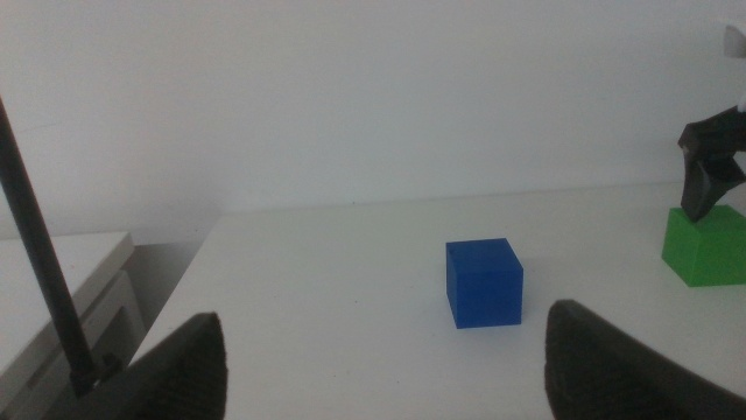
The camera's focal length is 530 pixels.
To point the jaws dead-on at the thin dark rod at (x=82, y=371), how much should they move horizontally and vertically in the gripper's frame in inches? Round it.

left: 10 and down: 9

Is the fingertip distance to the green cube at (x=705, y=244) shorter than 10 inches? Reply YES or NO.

NO

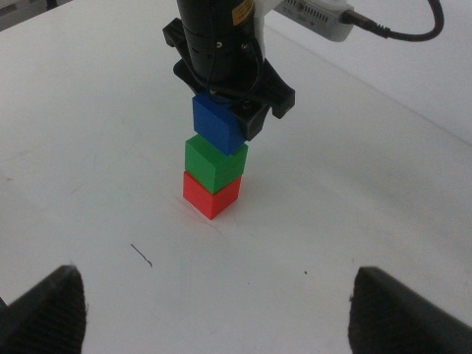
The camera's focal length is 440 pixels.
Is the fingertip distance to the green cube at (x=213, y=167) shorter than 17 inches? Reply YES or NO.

YES

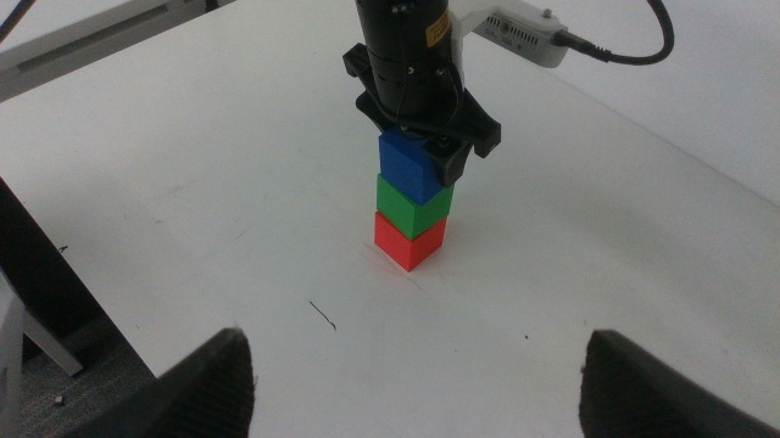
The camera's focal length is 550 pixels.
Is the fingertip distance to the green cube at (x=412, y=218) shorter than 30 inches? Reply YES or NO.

YES

